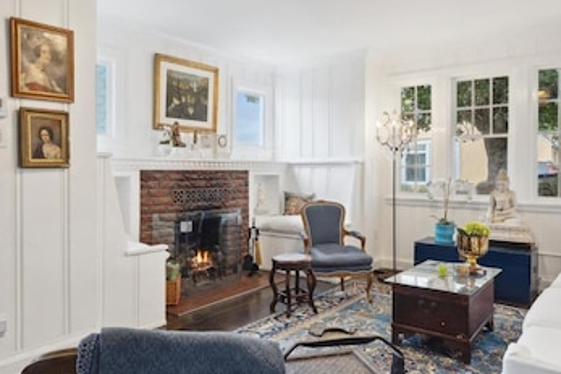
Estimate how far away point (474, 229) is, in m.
3.307
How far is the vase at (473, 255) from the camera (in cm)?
333.7
